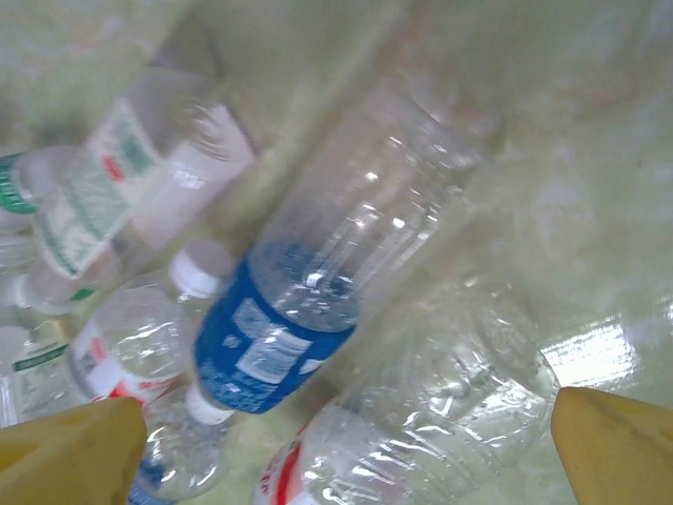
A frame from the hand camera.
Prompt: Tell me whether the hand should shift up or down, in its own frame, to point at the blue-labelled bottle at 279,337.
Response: Down.

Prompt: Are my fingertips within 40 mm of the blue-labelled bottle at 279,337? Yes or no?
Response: No.

